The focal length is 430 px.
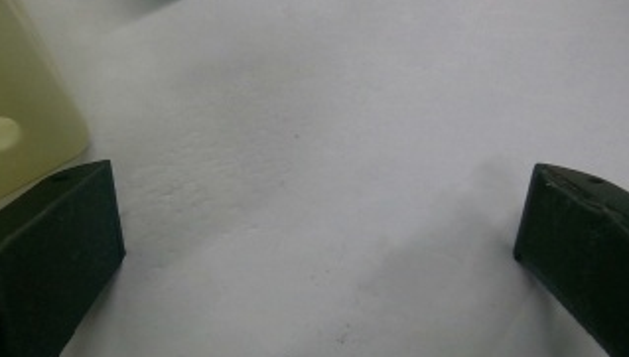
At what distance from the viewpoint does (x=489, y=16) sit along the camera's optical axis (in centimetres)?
13.4

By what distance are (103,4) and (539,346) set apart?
0.146 meters

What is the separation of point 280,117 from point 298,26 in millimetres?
32

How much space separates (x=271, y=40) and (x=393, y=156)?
0.161ft

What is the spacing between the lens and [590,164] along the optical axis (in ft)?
0.371

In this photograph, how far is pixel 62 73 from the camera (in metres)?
0.115

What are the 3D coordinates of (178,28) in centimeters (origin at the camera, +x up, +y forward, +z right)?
(4.4, 12.4, -4.0)

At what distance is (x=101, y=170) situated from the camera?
81 millimetres

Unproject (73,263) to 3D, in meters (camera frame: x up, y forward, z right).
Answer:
(-0.014, 0.070, -0.041)

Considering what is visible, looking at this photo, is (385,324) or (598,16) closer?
(385,324)

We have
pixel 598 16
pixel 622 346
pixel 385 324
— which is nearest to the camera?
pixel 622 346

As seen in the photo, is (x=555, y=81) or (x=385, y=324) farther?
(x=555, y=81)

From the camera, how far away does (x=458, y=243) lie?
10.1 cm

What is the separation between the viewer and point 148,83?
11.5 centimetres

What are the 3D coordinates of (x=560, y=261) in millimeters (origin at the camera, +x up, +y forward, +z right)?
(-14, 76, 43)

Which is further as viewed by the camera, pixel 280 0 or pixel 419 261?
pixel 280 0

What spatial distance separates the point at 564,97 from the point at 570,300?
0.070 m

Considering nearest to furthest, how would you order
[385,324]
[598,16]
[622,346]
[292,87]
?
[622,346]
[385,324]
[292,87]
[598,16]

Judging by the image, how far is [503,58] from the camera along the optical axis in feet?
0.416

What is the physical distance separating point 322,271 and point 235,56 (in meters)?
0.065

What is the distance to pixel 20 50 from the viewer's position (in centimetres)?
7.5

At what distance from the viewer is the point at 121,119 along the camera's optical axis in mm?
109
